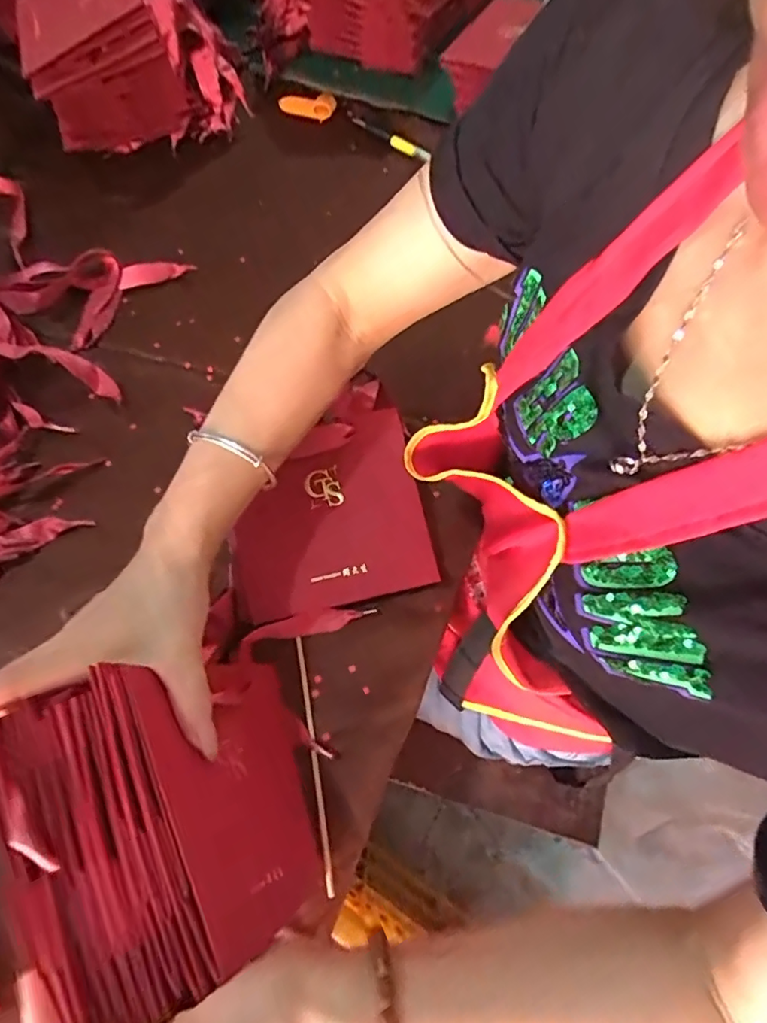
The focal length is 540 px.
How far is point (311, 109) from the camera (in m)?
0.60
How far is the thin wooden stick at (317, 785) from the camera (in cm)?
36.2
